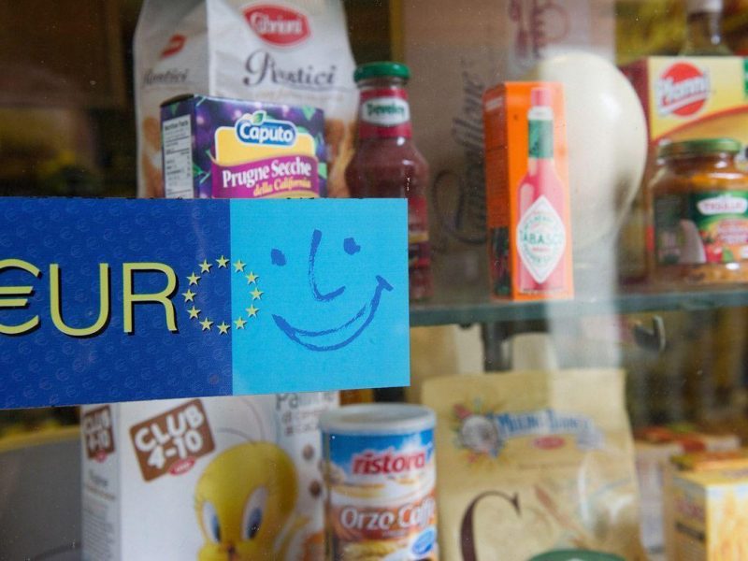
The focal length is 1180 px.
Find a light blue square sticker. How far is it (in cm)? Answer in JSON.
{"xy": [318, 294], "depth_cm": 60.3}
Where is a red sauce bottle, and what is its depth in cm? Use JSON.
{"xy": [392, 160], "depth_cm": 80.9}
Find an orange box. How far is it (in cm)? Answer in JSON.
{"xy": [526, 191], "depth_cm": 82.1}
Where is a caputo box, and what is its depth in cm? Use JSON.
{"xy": [241, 149], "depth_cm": 73.9}
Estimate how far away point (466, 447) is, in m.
0.917
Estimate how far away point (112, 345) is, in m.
0.589
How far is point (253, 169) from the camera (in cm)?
74.1
